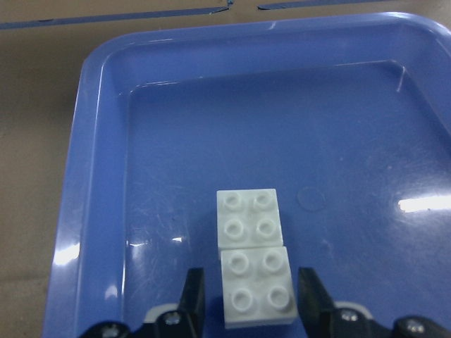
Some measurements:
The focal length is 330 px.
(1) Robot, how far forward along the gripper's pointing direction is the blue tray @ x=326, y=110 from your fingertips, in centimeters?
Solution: 8.3 centimeters
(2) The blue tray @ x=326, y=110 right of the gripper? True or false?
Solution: true
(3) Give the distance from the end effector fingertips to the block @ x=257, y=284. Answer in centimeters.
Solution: 1.4 centimeters
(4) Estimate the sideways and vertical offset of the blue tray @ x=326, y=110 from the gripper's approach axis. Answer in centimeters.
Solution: 5.9 centimeters to the right, then 9.3 centimeters up
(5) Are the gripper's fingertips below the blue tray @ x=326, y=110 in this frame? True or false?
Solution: true
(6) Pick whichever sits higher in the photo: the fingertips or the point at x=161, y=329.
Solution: the fingertips
